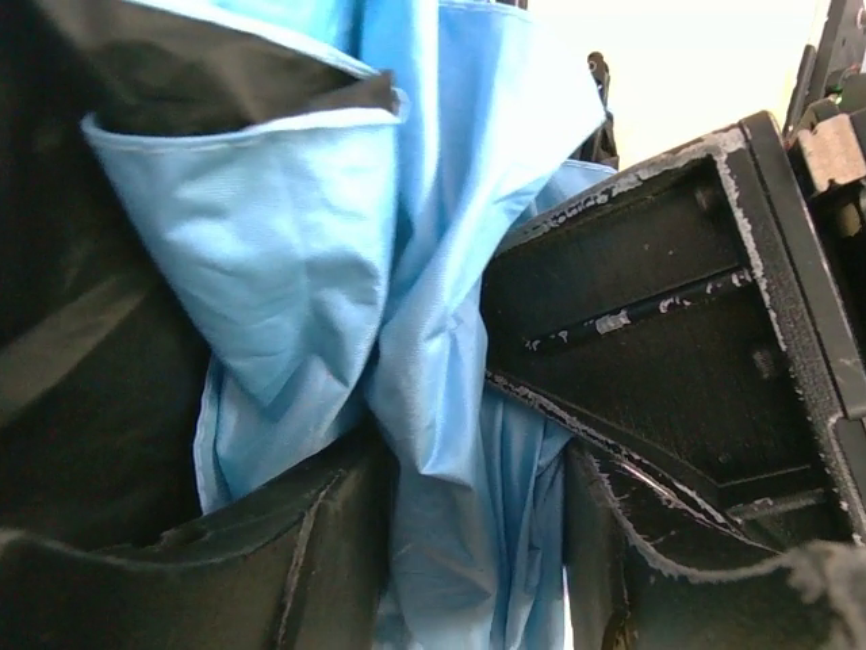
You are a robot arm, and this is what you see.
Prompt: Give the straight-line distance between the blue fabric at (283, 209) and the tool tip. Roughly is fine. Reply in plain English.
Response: Right now, the blue fabric at (283, 209) is 8 centimeters from the gripper tips.

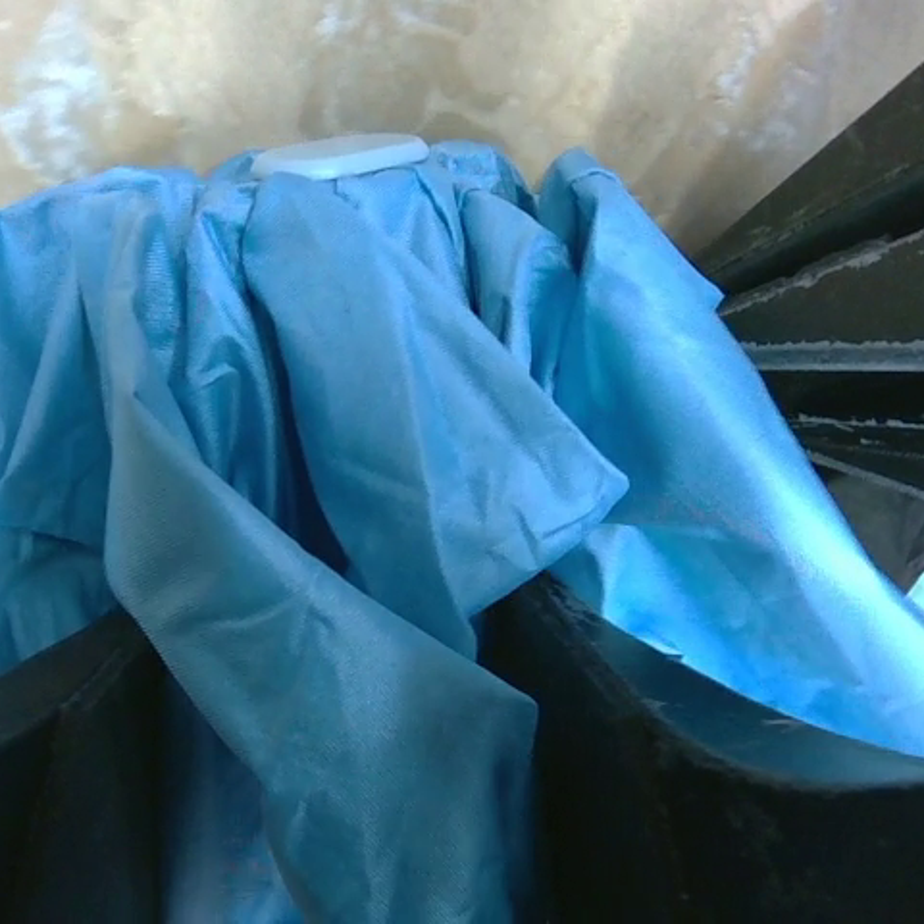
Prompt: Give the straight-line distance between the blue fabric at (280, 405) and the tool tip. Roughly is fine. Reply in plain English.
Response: Right now, the blue fabric at (280, 405) is 6 centimeters from the gripper tips.

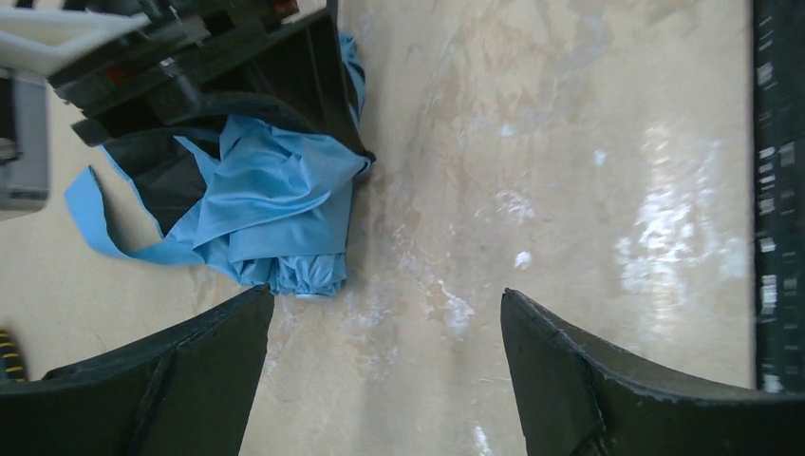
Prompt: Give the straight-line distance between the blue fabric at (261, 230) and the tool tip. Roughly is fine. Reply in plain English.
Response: Right now, the blue fabric at (261, 230) is 8 centimeters from the gripper tips.

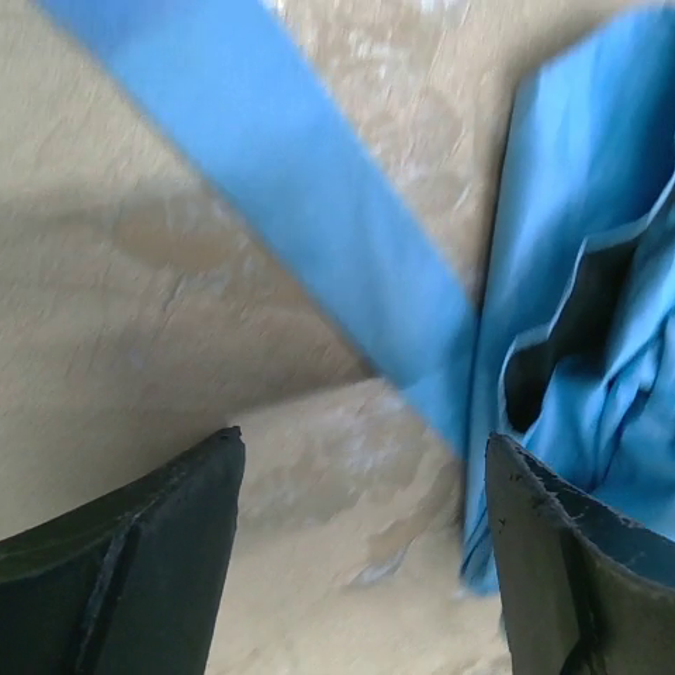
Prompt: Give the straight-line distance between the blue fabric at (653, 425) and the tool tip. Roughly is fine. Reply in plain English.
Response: Right now, the blue fabric at (653, 425) is 8 centimeters from the gripper tips.

